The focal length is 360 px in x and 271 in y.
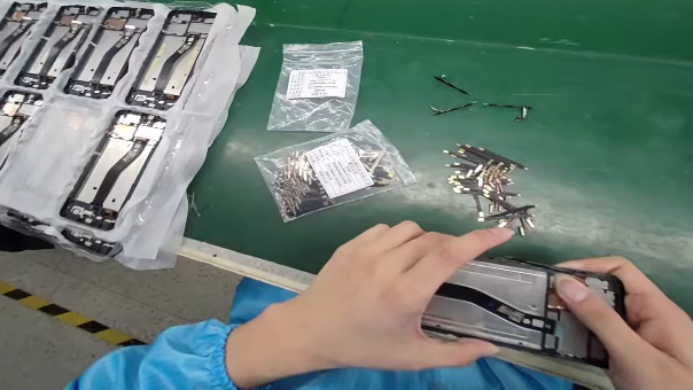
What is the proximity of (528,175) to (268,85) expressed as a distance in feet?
1.037

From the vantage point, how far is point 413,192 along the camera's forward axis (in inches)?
15.14

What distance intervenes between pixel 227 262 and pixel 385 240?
0.697 ft

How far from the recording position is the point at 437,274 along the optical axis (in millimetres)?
246

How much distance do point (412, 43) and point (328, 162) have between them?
0.697 ft

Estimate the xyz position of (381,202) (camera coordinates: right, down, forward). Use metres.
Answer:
(0.035, 0.008, 0.387)

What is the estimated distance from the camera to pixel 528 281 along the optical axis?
0.294 meters

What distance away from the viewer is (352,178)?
379 mm

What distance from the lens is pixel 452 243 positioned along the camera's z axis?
0.811 feet

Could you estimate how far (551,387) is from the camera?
0.496 meters

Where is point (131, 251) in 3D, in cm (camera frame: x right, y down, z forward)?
(-22.8, 7.8, 38.3)

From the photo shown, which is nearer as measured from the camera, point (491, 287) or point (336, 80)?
point (491, 287)

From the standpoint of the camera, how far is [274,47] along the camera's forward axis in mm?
418

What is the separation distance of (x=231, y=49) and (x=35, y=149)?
0.957 ft

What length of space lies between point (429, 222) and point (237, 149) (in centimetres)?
23.7

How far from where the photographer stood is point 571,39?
37.9 cm

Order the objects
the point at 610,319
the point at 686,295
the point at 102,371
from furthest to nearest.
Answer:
the point at 686,295 → the point at 102,371 → the point at 610,319

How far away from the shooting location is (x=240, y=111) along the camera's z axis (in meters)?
0.418

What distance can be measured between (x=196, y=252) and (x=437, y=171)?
0.960 feet

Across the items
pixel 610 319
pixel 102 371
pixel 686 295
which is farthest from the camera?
pixel 686 295

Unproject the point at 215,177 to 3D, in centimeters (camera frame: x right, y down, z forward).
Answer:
(-15.7, -2.8, 41.8)

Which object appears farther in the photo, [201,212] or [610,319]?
[201,212]
